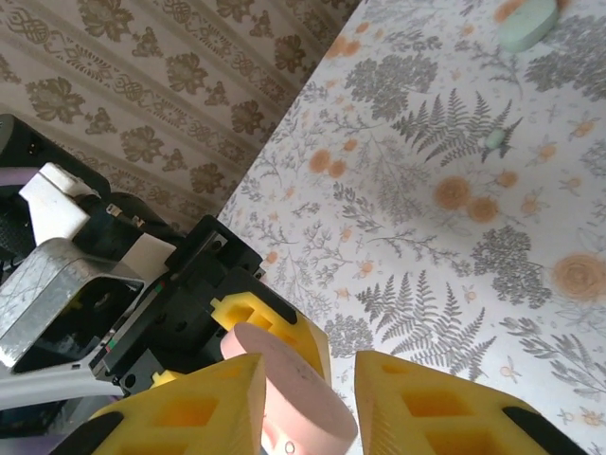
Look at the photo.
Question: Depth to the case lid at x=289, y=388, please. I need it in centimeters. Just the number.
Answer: 11.6

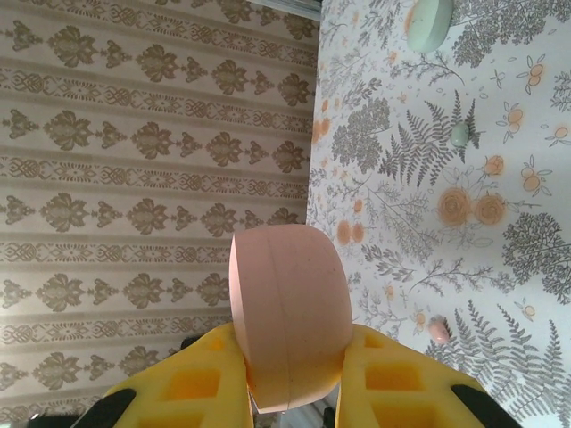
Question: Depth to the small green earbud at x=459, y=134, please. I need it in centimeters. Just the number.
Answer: 33.6

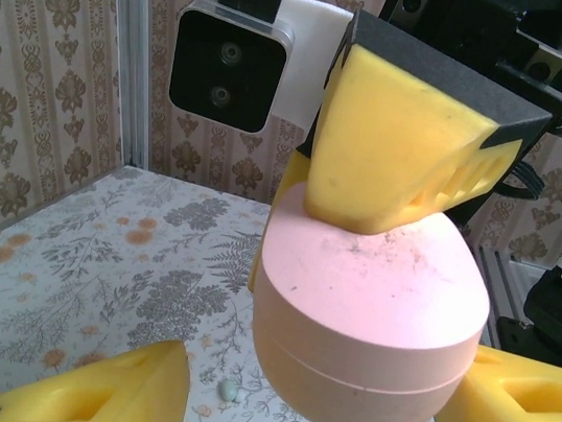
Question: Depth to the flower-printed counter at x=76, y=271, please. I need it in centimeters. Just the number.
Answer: 55.0

